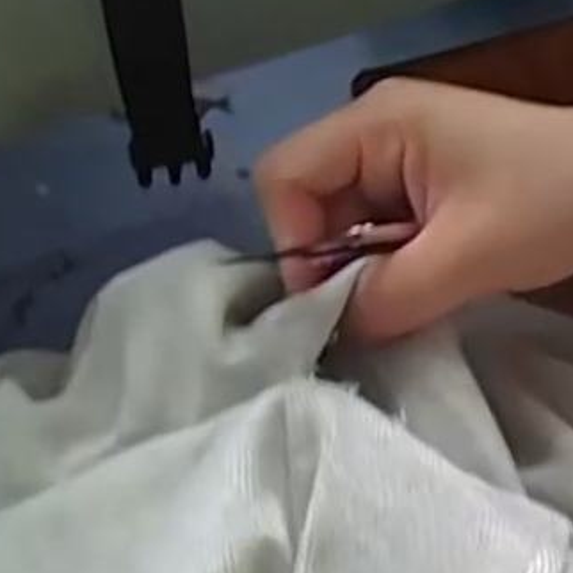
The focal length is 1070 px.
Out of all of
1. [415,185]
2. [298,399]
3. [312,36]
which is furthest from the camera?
[312,36]

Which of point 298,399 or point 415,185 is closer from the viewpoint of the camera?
point 298,399

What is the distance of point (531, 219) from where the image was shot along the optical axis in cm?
29.3

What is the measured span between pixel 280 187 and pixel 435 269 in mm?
50

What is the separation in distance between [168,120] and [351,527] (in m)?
0.19

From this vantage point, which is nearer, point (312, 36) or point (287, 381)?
point (287, 381)

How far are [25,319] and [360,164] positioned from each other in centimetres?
78.1

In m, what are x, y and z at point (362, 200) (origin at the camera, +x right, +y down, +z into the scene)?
(0.023, -0.026, 0.315)

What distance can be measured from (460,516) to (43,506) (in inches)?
4.35

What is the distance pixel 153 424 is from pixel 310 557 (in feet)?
0.20

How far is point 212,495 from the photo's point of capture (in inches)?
10.29

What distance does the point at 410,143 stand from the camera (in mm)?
298

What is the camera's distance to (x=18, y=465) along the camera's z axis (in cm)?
29.8

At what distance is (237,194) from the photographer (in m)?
1.08

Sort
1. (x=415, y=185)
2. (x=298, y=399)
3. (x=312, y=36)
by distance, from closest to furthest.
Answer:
(x=298, y=399), (x=415, y=185), (x=312, y=36)

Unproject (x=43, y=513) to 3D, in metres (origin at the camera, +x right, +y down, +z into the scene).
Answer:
(-0.064, 0.059, 0.287)

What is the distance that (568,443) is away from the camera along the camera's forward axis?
0.31m

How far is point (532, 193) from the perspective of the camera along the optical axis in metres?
0.29

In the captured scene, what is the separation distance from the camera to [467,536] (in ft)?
0.81

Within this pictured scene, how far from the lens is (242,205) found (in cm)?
109.7

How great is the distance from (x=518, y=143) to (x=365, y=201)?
48mm

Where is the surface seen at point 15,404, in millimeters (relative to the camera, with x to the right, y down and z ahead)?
(-77, 33, 310)
